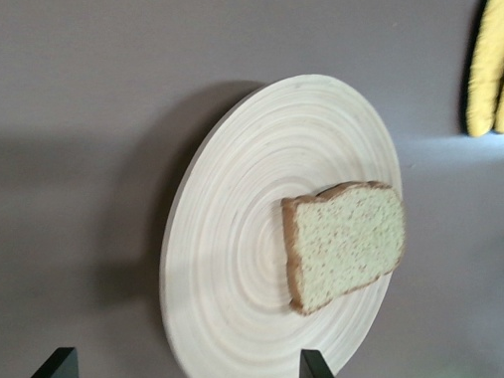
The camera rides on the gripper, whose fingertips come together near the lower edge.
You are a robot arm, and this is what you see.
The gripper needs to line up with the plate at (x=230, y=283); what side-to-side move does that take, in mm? Right by 25 millimeters
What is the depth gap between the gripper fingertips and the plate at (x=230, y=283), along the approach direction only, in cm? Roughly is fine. Around 16 centimeters
